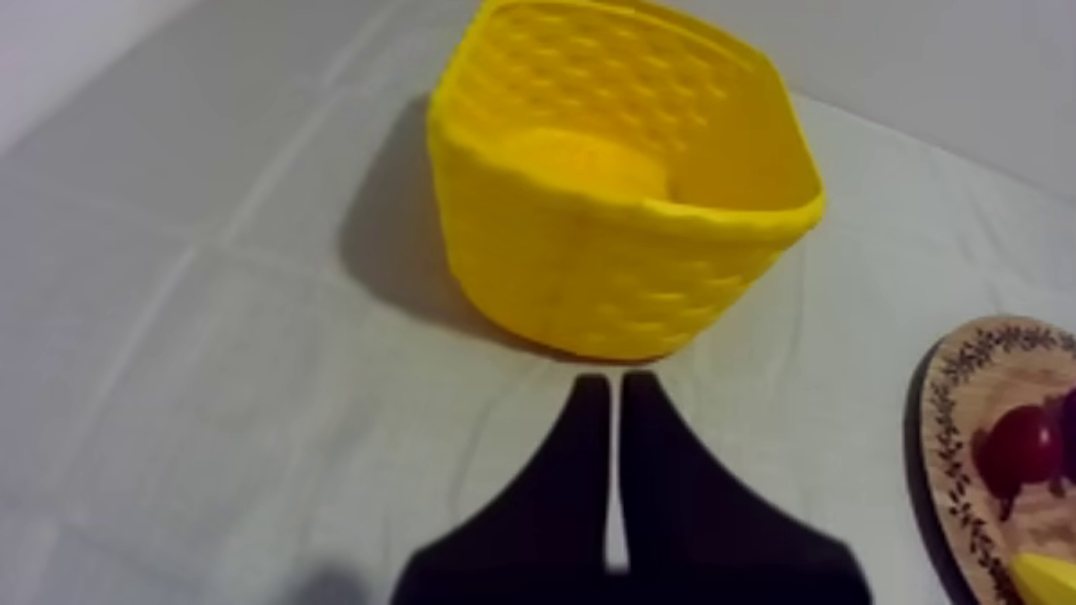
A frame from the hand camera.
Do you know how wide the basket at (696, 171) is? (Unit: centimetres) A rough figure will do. 18 cm
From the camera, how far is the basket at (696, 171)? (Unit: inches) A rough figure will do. 19 in
